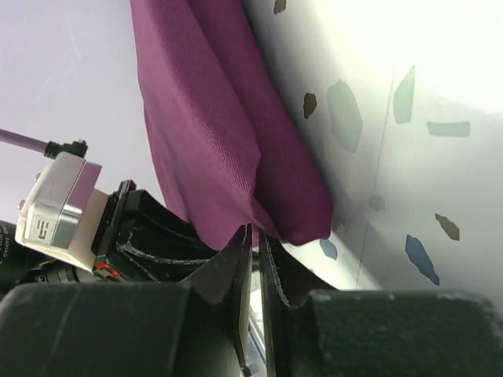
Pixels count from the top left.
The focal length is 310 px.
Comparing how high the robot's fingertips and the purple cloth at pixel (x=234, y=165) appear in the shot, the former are lower.
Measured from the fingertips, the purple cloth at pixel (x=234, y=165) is 4.4 cm away.
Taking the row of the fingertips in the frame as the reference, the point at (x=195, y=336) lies below it.
